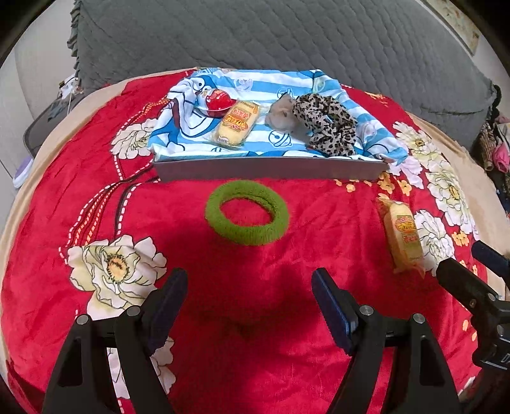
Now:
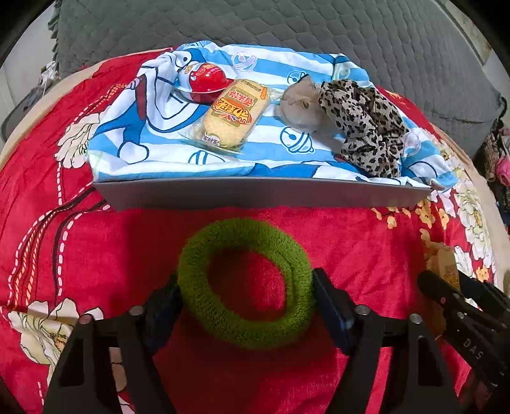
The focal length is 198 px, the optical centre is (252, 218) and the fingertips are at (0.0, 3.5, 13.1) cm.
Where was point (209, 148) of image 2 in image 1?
[222, 145]
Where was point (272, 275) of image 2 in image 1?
[261, 212]
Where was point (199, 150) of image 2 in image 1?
[216, 147]
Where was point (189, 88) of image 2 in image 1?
[205, 107]
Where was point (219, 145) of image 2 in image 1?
[228, 143]
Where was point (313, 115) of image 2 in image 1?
[290, 120]
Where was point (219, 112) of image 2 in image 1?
[227, 123]
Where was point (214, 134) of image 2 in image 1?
[225, 137]
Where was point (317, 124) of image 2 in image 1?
[293, 126]
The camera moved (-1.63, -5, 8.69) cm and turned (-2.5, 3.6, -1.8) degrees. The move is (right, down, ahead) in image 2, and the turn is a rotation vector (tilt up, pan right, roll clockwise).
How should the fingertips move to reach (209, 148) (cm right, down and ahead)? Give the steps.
In image 1: (222, 145)
Lens distortion: too large to triangulate
Depth by eye ~ 14.7 cm
Right of the camera ~ -3.4 cm
Down from the camera ~ -5.6 cm
Offset = (right, down, depth) - fingertips = (-3.4, -5.6, 14.7) - (0.0, 3.5, 13.1) = (-3.4, -9.1, 1.6) cm
If I closed now, would that point be between the fingertips? no
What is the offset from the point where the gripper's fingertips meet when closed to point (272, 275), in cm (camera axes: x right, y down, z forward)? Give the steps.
In image 1: (261, 212)
Lens distortion: small
Without the rotation = (261, 212) rotated by (2.5, -3.6, 1.8) degrees = (249, 203)
Disparity in y = 203 - 275 = -72 px
Pixels from centre = 203 - 218 = -15 px
Depth = (focal length * move down - pixels from centre * move ahead) / disparity = (198 * (-5) - (-15) * 8.69) / (-72) = (-990 - (-130.35)) / (-72) = -859.65 / (-72) = 11.9 cm
Right of the camera ~ 1.2 cm
Down from the camera ~ 3.6 cm
Offset = (right, down, depth) - fingertips = (1.2, 3.6, 11.9) - (0.0, 3.5, 13.1) = (1.2, 0.1, -1.2) cm
If I closed now, would that point be between the fingertips? yes
